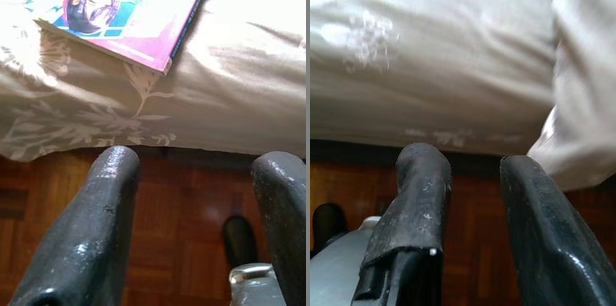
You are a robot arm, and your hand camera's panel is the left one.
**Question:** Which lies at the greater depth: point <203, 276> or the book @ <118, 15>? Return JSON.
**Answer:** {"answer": "point <203, 276>"}

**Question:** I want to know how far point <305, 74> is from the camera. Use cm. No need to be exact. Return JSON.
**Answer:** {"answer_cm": 28}

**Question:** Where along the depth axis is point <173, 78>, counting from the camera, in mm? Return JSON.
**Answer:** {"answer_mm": 295}

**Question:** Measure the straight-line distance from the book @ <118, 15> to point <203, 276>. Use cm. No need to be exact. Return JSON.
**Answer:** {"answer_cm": 63}

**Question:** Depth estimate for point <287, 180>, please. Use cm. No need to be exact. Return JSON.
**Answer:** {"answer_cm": 8}

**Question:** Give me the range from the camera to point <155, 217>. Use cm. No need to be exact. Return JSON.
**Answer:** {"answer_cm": 74}

